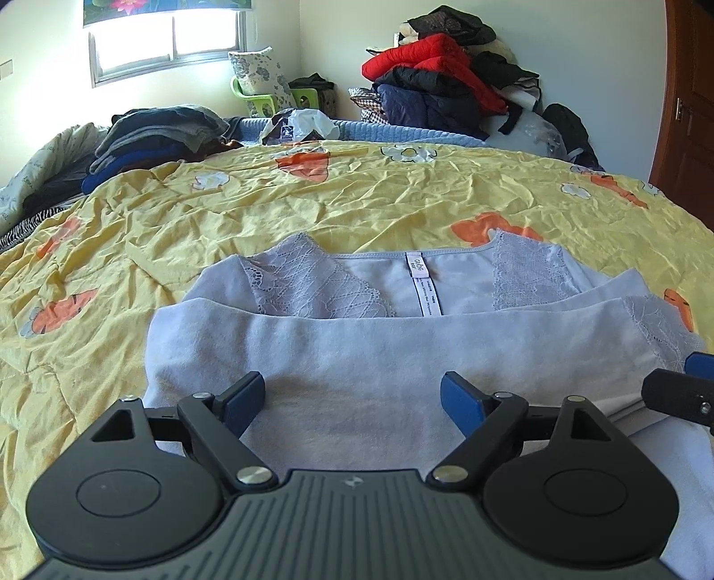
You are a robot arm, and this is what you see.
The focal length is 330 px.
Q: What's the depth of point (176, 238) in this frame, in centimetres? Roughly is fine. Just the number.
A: 30
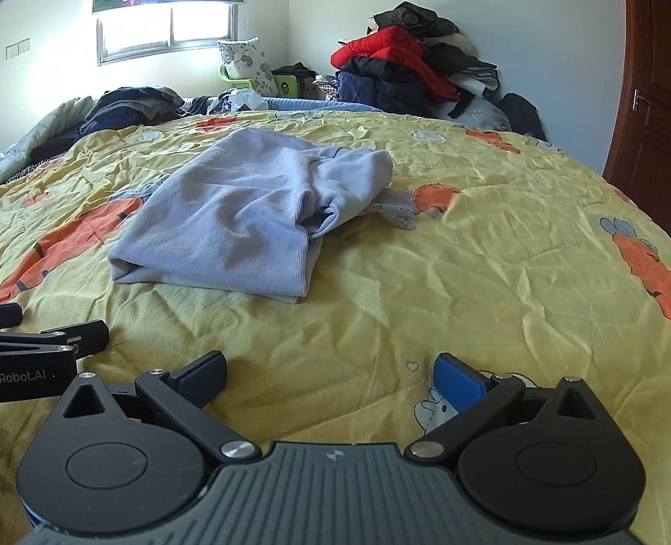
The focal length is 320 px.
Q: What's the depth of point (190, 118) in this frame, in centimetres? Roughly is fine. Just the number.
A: 72
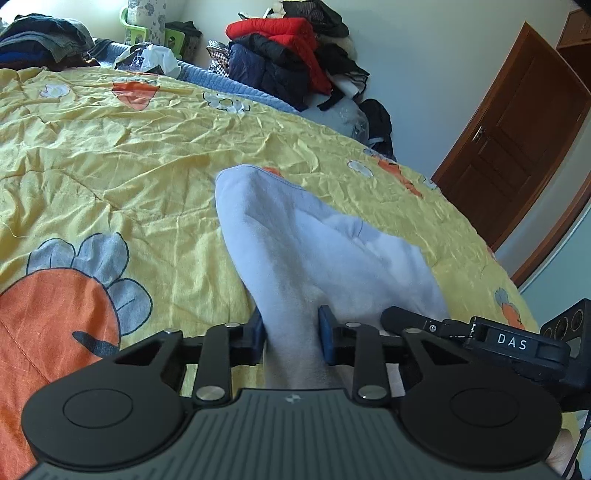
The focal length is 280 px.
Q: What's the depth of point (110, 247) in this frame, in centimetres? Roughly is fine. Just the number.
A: 15
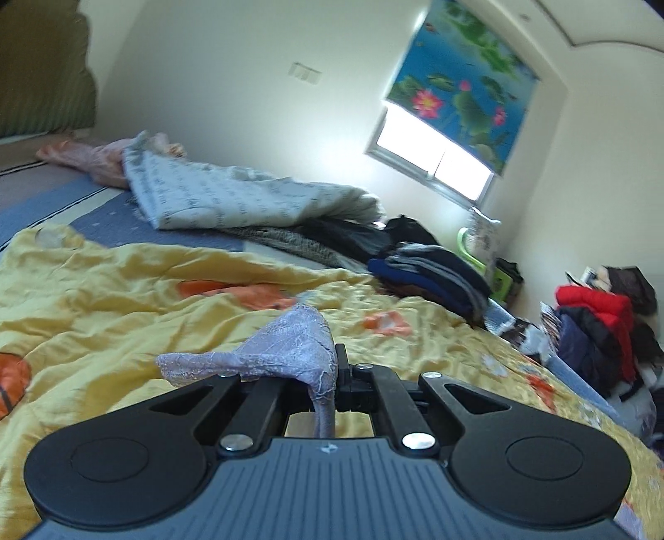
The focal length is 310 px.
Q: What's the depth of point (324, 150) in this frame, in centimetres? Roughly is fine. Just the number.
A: 185
